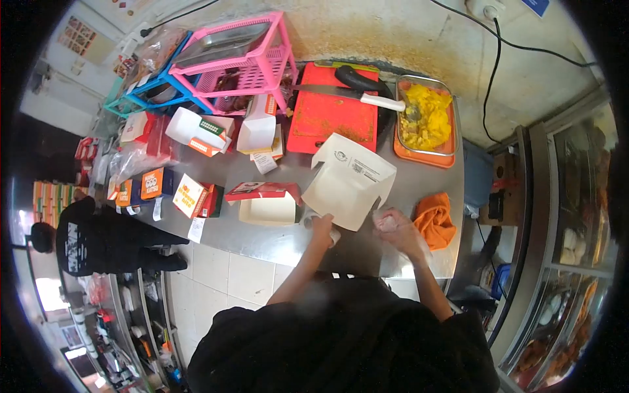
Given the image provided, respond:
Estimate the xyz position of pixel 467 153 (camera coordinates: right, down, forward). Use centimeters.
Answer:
(85.4, -22.8, 88.9)

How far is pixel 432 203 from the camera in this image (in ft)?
1.75

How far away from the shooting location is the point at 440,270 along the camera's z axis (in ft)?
1.76

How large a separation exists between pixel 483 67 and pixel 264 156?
79.0 cm

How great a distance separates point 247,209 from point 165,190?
0.42 meters

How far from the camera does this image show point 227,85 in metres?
0.54

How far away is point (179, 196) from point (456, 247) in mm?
918

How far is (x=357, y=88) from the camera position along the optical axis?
52.7cm

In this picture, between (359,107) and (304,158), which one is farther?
(304,158)

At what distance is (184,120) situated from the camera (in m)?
0.57

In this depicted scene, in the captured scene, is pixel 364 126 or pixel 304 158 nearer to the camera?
pixel 364 126

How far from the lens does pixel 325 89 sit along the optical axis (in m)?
0.57

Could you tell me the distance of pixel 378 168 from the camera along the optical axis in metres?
0.46

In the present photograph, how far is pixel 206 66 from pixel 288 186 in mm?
399

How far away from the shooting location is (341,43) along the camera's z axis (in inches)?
19.13

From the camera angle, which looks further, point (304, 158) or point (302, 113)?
point (304, 158)

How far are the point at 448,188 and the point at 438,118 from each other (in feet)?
0.76

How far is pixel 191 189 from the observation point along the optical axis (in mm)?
539

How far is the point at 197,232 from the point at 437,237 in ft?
2.67

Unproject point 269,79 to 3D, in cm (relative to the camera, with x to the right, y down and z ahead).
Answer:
(-12.1, -29.2, 44.3)

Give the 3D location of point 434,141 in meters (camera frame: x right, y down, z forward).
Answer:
(0.373, -0.167, 0.549)
